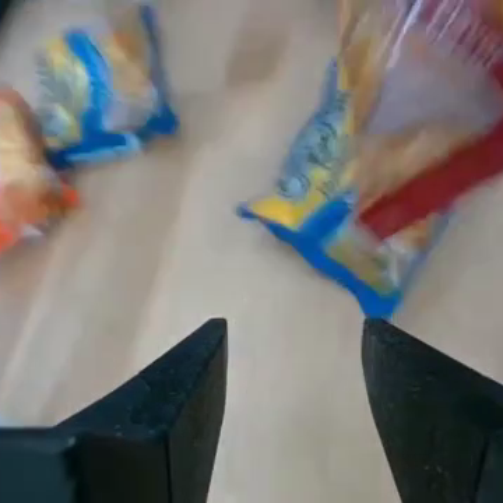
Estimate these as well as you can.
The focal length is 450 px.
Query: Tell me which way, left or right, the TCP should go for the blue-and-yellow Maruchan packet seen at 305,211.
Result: right
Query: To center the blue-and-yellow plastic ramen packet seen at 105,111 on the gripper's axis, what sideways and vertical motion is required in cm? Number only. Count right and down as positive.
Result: -12.8, -4.1
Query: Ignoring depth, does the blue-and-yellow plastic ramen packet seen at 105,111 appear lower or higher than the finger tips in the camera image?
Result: higher
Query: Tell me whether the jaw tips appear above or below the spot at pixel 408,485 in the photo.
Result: above
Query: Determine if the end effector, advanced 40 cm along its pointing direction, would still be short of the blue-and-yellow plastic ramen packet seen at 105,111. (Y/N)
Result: N
